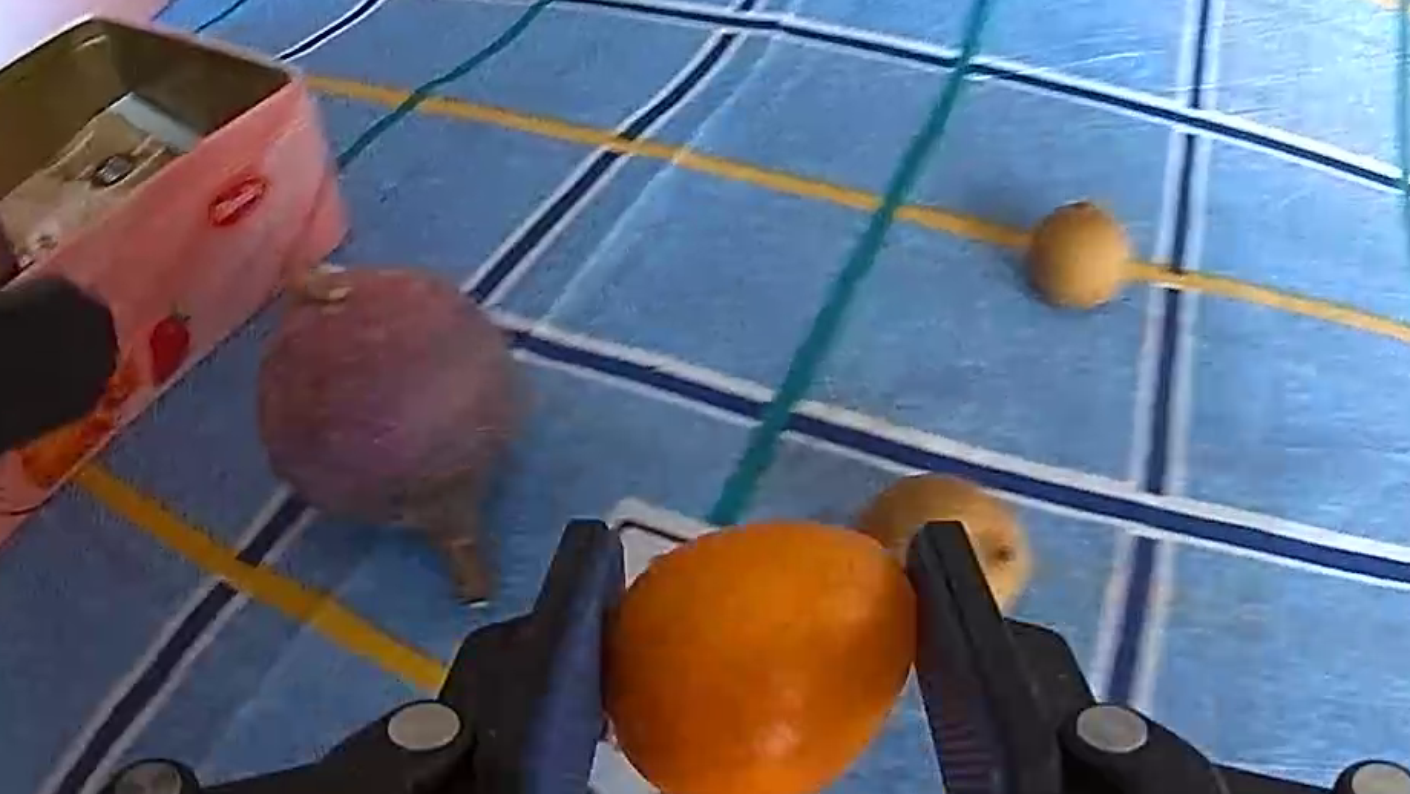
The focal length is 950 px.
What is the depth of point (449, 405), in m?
0.145
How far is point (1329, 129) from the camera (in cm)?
26.7
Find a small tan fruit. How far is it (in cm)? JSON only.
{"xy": [1082, 249], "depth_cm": 20.8}
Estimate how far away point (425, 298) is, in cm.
15.0
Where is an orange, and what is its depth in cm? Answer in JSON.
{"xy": [759, 656], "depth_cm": 9.5}
